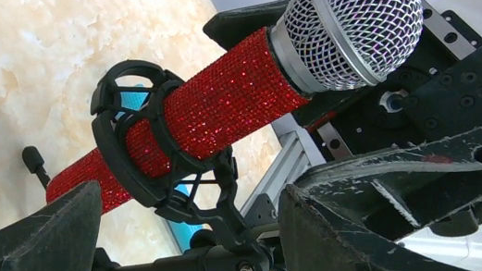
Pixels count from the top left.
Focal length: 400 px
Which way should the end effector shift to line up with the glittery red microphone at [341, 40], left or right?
Right.
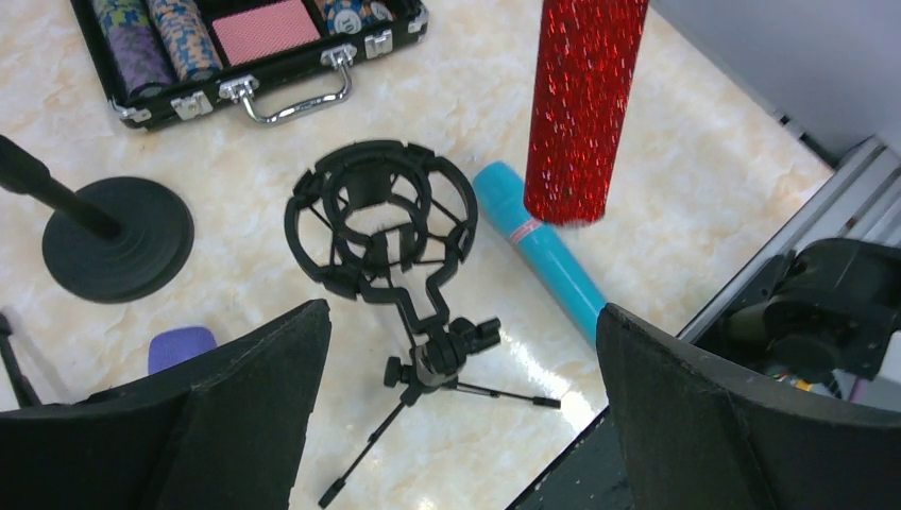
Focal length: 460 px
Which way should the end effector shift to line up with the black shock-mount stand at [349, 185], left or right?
Left.
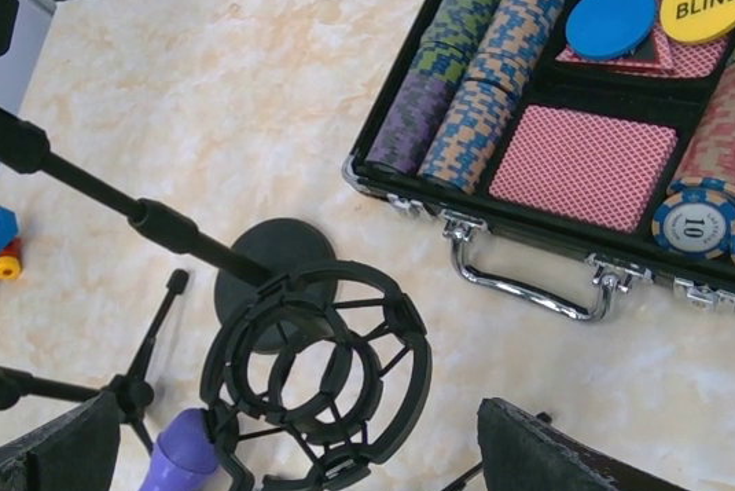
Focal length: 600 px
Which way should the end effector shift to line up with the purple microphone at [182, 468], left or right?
Left.
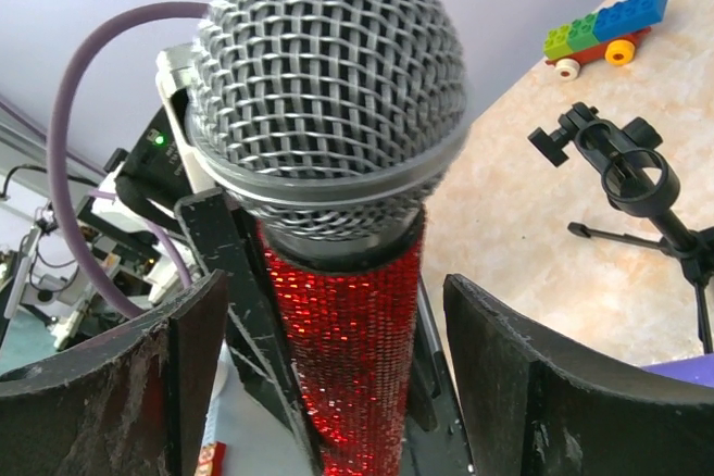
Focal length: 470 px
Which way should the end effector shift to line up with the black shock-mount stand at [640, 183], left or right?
Right.
